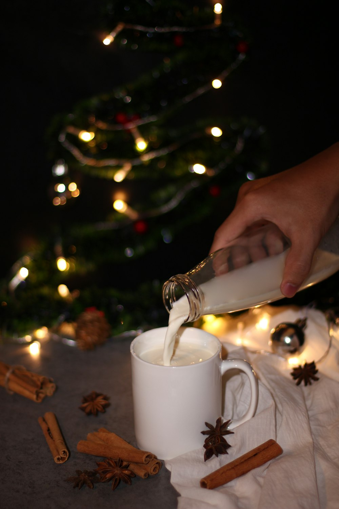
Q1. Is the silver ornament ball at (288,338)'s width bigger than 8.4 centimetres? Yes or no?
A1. no

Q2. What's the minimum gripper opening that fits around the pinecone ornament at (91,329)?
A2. about 4.1 centimetres

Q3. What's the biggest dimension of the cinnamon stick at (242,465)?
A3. about 7.3 centimetres

